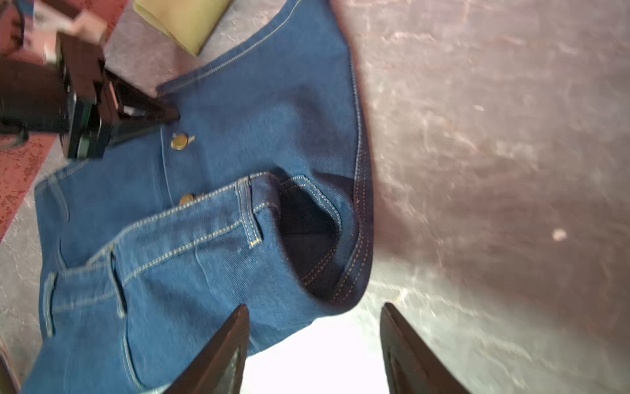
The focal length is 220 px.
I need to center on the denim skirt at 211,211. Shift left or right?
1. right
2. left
2.
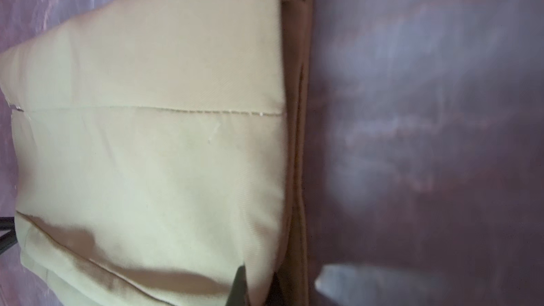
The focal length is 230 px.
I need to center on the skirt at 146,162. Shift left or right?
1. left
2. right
1.
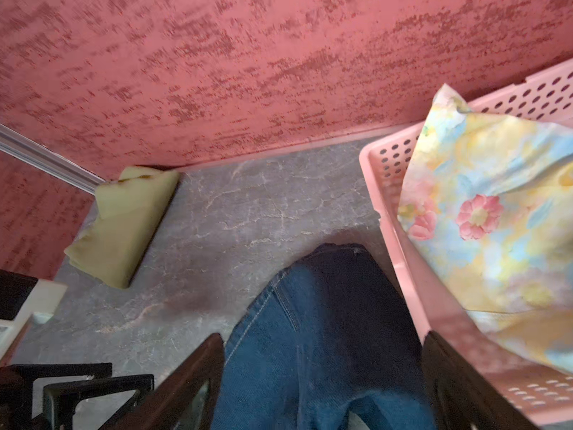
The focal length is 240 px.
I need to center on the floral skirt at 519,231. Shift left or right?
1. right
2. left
1.
